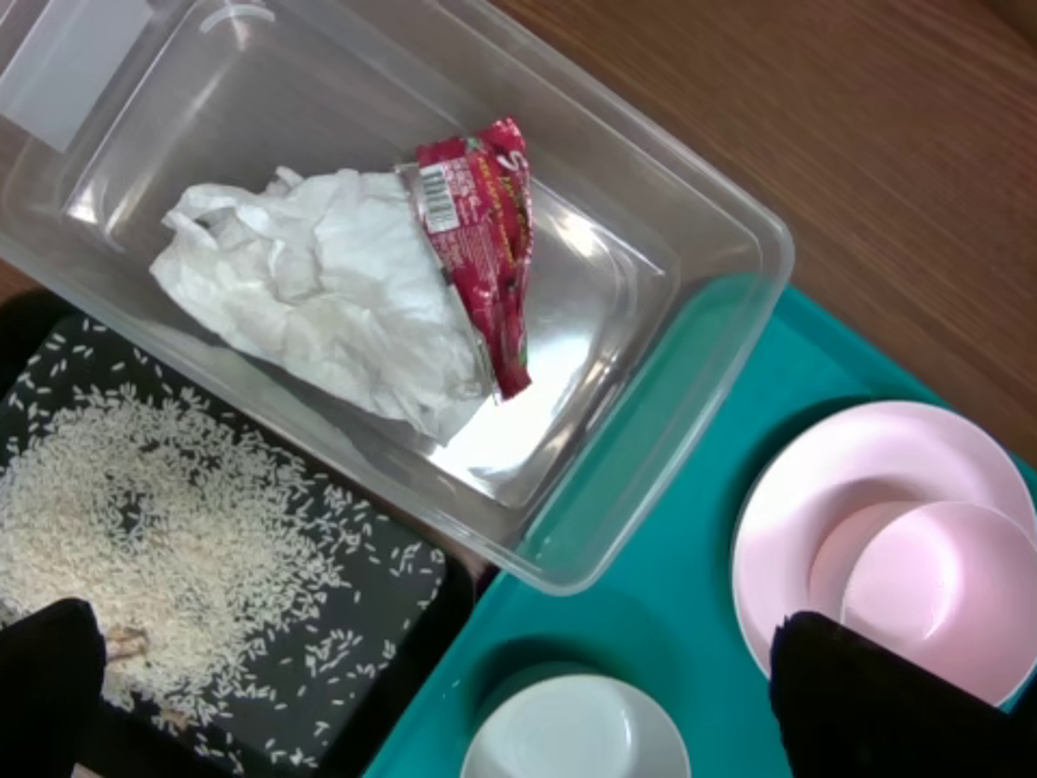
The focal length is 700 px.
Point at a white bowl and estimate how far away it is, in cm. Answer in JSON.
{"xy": [580, 727], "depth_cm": 39.6}
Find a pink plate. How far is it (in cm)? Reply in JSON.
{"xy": [893, 452], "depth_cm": 40.0}
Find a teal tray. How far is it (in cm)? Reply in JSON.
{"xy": [647, 627], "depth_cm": 40.2}
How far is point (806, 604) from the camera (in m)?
0.407
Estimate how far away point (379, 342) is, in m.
0.345
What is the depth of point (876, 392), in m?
0.407
